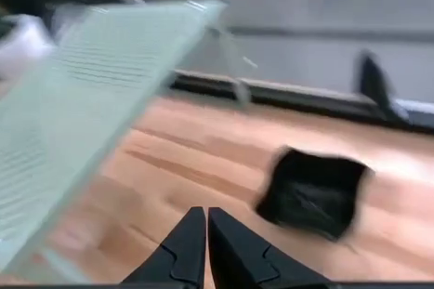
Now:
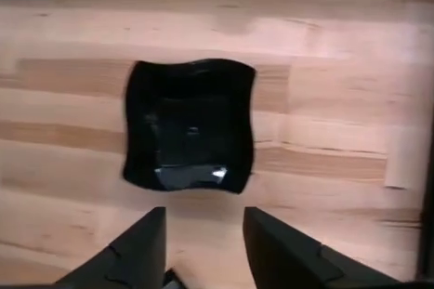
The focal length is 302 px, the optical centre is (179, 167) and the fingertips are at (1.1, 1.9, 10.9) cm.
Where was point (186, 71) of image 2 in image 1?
[318, 164]
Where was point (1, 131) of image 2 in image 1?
[181, 171]
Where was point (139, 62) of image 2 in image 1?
[291, 150]
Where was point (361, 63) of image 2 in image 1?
out of view
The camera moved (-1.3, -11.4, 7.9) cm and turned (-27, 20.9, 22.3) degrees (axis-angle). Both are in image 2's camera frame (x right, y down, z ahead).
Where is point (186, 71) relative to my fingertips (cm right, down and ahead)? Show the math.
Match in image 1: (318, 164)
Lens distortion: small
With the camera's turn undone = (318, 164) rotated by (27, -20.9, -22.3) degrees = (170, -18)
Shift in y = -18 - 71 = -89 px
Pixels from centre = -18 - 167 = -185 px
Depth = (focal length * move down - pixels from centre * move ahead) / shift = (302 * (-11.4) - (-185) * 7.9) / (-89) = (-3442.8 - (-1461.5)) / (-89) = -1981.3 / (-89) = 22.3 cm
Right of the camera = (x - centre x) * depth / focal length = (186 - 179) * 22.3 / 302 = 0.5 cm
Down from the camera = (y - centre y) * depth / focal length = (71 - 167) * 22.3 / 302 = -7.1 cm
Offset = (right, down, depth) - fingertips = (0.5, -7.1, 22.3) - (1.1, 1.9, 10.9) = (-0.6, -9.0, 11.4) cm
Between the fingers? no
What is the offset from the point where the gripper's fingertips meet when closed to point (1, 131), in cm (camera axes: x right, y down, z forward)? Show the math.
Match in image 1: (181, 171)
Lens distortion: small
With the camera's turn undone = (181, 171) rotated by (27, -20.9, -22.3) degrees = (30, 39)
Shift in y = 39 - 131 = -92 px
Pixels from centre = 39 - 167 = -128 px
Depth = (focal length * move down - pixels from centre * move ahead) / shift = (302 * (-11.4) - (-128) * 7.9) / (-92) = (-3442.8 - (-1011.2)) / (-92) = -2431.6 / (-92) = 26.4 cm
Right of the camera = (x - centre x) * depth / focal length = (1 - 179) * 26.4 / 302 = -15.6 cm
Down from the camera = (y - centre y) * depth / focal length = (131 - 167) * 26.4 / 302 = -3.1 cm
Offset = (right, down, depth) - fingertips = (-15.6, -3.1, 26.4) - (1.1, 1.9, 10.9) = (-16.7, -5.0, 15.5) cm
Between the fingers? no
